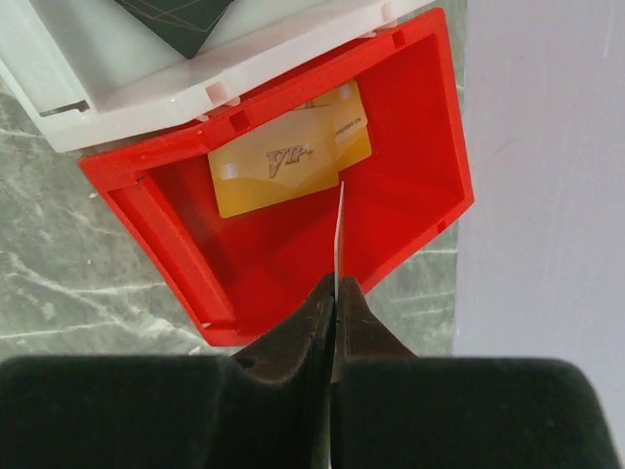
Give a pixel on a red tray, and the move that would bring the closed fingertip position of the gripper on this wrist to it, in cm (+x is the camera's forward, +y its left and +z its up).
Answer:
(167, 244), offset (6.1, 7.8, 1.3)

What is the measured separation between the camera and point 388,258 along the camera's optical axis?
0.779ft

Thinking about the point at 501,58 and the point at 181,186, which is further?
the point at 501,58

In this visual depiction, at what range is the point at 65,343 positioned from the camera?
0.23m

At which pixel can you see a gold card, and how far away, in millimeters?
(289, 161), 268 millimeters

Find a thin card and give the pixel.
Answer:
(338, 230)

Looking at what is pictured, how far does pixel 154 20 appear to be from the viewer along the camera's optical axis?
0.20 metres

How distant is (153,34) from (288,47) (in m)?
0.08

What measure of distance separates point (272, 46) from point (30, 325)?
0.592 feet

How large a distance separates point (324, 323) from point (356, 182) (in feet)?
0.69

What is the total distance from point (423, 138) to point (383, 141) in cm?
3.8

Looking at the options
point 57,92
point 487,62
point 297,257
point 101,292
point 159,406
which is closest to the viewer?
point 159,406

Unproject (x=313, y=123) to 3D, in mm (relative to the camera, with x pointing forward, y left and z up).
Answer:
(270, -1, 70)

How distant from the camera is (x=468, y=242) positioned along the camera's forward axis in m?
0.39

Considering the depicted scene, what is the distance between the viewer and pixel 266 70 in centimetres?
16.8

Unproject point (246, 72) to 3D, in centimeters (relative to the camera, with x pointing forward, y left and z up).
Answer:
(16.5, 2.5, 6.2)

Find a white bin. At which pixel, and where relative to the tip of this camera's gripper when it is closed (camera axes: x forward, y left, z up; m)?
[129, 68], offset (0.061, 0.096, 0.097)

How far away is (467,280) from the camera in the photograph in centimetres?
40.2

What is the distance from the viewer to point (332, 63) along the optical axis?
184 mm

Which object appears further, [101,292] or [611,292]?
[611,292]

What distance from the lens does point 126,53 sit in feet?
0.68
